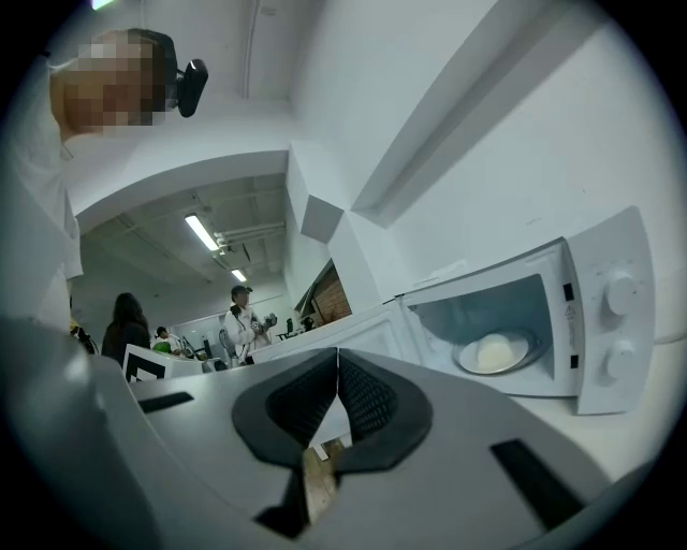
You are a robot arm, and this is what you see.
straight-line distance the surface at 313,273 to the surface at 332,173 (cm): 125.8
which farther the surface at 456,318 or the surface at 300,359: surface at 456,318
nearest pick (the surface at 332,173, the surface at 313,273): surface at 332,173
